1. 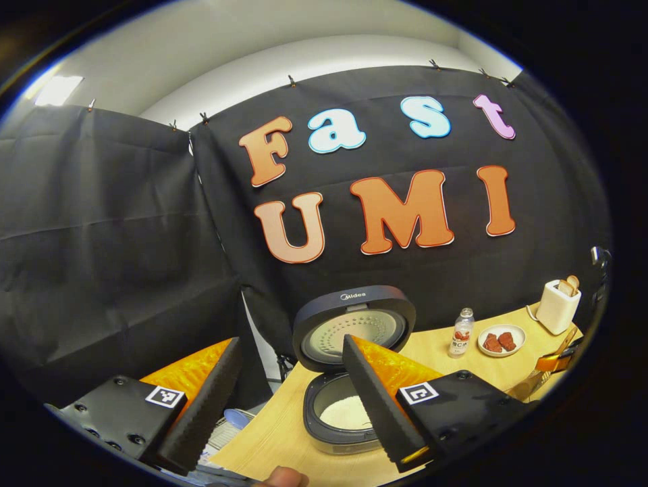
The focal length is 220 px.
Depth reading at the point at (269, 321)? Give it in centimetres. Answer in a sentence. It's 111.9 cm away.
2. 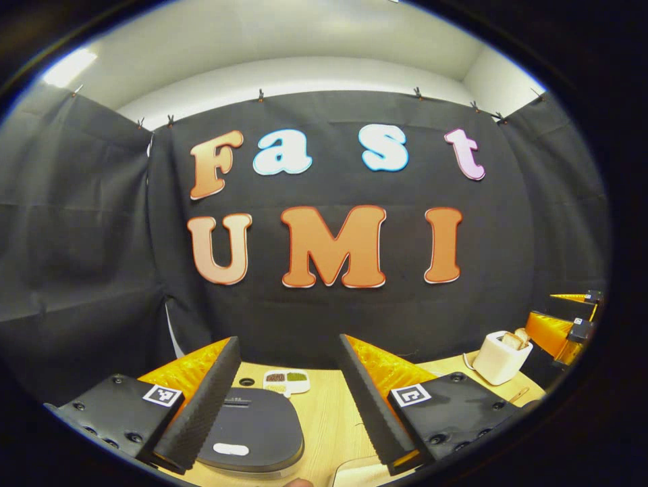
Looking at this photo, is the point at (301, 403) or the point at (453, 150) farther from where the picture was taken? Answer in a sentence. The farther one is the point at (453, 150).
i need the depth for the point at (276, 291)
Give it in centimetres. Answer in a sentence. It's 75.8 cm away.
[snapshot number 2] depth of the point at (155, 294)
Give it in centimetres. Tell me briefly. Looks like 80.4 cm.
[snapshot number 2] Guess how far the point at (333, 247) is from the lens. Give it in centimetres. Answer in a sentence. The point at (333, 247) sits about 73.0 cm away.
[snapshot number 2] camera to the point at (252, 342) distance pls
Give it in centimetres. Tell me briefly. 76.1 cm.
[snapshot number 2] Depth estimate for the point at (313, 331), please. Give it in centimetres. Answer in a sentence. That's 72.5 cm.
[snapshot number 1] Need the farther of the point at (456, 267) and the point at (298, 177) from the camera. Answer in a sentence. The point at (298, 177) is further.
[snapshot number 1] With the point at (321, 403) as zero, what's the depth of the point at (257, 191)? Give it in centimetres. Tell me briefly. 60.0 cm behind.
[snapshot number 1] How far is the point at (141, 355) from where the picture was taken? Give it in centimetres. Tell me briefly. Somewhere near 41.0 cm.
